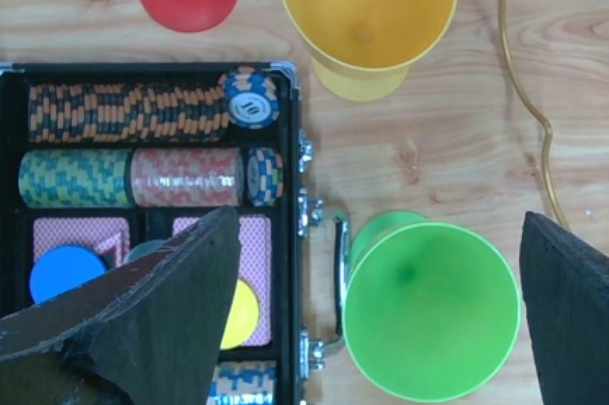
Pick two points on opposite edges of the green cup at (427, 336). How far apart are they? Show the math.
True size ≈ 8.3 cm
Edges: (417, 401), (445, 223)
Size in the image = √((445 - 417)² + (401 - 223)²) = 180 px
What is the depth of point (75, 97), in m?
0.395
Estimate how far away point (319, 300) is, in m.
0.438
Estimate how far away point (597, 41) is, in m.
0.458
